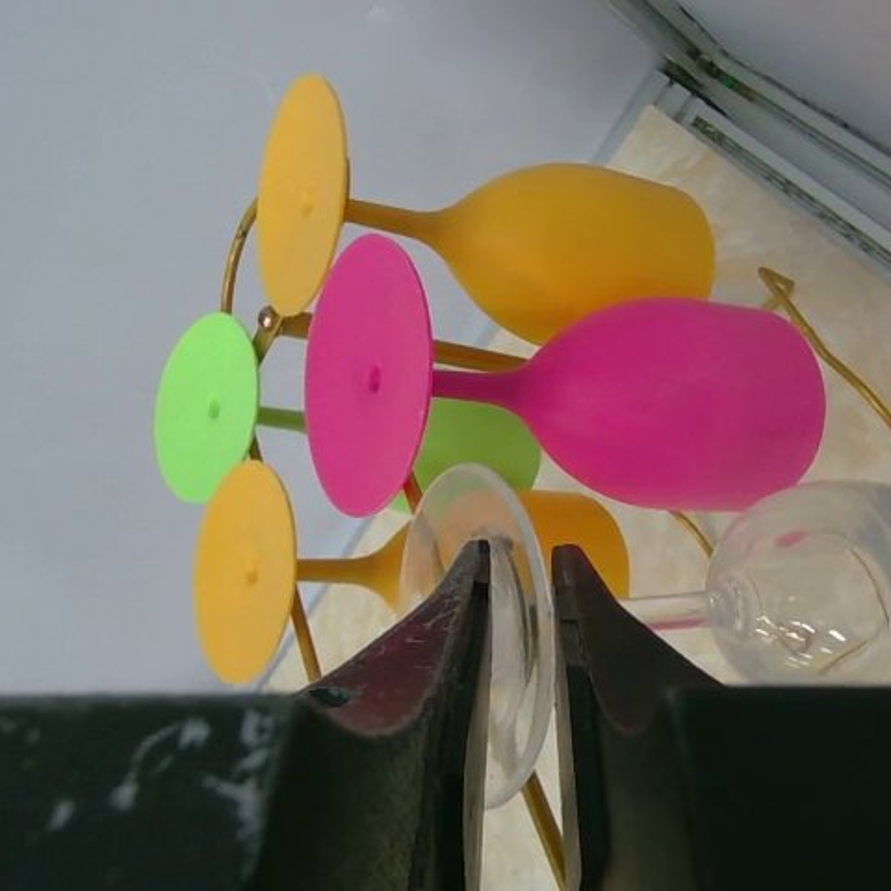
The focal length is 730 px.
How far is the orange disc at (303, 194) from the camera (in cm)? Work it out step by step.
Actual size ≈ 7.4 cm
Opposite edges: (303, 77), (303, 309)
Size in the image = 309 - 77 = 232 px
Depth = focal length * actual size / size in the image = 730 * 7.4 / 232 = 23.3 cm
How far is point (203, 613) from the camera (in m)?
0.262
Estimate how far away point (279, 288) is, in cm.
24.4
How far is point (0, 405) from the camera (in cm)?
54.4
